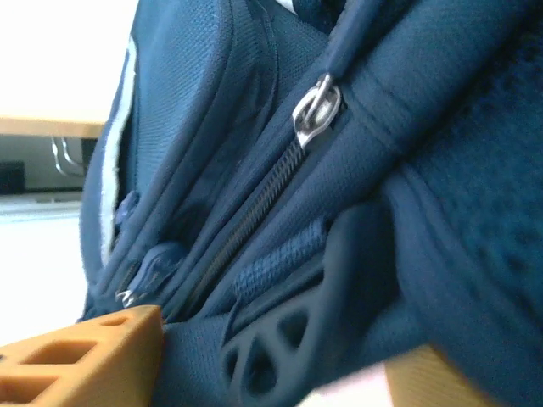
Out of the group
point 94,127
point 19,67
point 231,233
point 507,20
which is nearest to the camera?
point 507,20

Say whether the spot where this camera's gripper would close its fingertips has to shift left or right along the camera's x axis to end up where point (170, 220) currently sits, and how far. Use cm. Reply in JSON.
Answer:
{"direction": "left", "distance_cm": 3.1}

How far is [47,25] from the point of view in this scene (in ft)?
1.347

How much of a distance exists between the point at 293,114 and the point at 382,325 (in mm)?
47

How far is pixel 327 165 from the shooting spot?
0.069m

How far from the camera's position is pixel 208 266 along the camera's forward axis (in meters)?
0.095

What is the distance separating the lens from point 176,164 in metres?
0.095

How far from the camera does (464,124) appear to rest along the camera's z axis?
0.199 feet

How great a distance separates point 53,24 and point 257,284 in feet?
1.614

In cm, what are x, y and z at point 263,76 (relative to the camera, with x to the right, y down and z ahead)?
(-0.2, -3.5, 9.4)

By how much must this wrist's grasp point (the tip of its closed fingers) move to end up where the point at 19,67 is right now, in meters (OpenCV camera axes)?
(-0.345, -0.218, 0.361)

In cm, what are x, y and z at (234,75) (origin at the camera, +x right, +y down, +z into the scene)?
(-1.0, -3.5, 9.2)

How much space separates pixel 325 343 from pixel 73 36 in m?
0.523

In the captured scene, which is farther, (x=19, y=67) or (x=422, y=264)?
(x=19, y=67)

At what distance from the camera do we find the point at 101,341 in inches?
2.81

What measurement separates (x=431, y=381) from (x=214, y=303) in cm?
5.1

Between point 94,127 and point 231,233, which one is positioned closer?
point 231,233

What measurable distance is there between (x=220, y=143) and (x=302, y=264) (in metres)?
0.045

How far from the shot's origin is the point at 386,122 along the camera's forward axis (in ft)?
0.201

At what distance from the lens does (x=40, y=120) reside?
0.568 metres

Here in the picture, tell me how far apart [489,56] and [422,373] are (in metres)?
0.059

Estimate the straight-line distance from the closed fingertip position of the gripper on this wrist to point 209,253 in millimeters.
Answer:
26

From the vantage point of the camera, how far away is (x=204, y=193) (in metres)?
0.101

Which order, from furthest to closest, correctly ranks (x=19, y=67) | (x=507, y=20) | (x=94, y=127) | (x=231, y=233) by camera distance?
(x=94, y=127)
(x=19, y=67)
(x=231, y=233)
(x=507, y=20)

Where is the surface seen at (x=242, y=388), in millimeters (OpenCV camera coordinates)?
(-5, 36, 63)

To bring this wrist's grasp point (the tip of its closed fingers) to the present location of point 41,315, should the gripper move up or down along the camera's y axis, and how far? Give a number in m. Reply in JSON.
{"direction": "down", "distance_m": 0.190}

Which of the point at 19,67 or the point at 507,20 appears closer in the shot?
the point at 507,20
